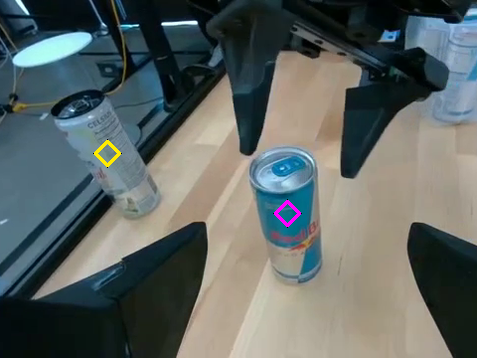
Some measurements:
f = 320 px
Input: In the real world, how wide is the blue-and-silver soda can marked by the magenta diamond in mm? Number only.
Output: 49
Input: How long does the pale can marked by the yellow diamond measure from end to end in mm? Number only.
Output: 160
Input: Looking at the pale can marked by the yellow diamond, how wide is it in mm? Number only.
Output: 55
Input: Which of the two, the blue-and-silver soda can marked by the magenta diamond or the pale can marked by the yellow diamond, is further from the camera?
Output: pale can
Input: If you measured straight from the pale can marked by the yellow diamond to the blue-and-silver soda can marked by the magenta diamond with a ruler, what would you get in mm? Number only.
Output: 220
